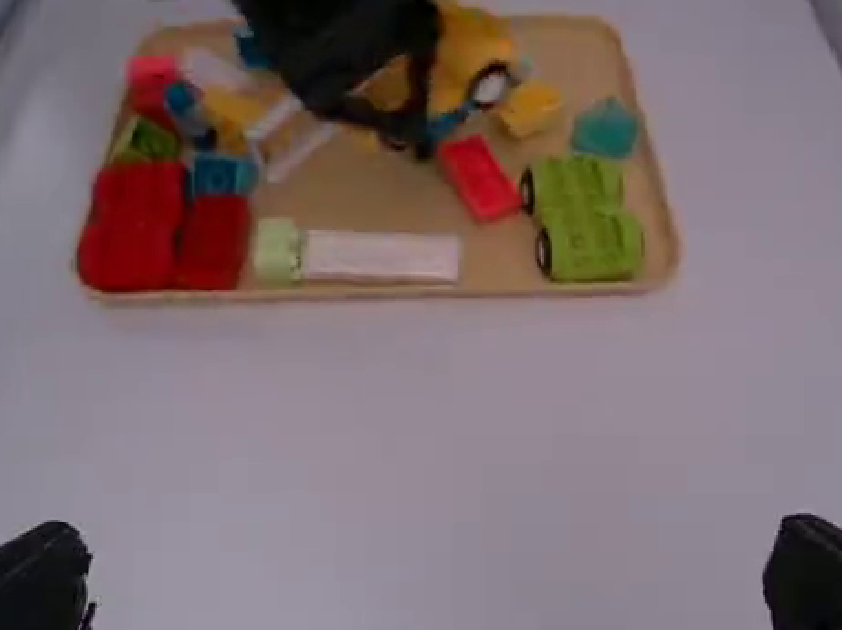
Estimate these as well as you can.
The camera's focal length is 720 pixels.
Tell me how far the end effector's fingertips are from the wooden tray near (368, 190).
40.6 centimetres

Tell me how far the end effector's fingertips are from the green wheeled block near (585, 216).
37.3 centimetres

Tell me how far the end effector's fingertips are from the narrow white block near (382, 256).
35.0 centimetres

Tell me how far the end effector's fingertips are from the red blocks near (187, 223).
38.6 centimetres

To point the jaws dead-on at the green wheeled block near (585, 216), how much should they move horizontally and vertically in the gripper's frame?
9.6 centimetres to the right and 7.6 centimetres down

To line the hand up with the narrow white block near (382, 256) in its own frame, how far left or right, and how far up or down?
2.9 centimetres to the left and 9.7 centimetres down

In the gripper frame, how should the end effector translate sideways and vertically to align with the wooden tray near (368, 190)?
4.2 centimetres to the left and 7.4 centimetres down

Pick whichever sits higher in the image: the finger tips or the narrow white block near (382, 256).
the narrow white block near (382, 256)

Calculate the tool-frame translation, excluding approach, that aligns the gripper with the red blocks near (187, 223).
15.0 centimetres to the left and 8.0 centimetres down

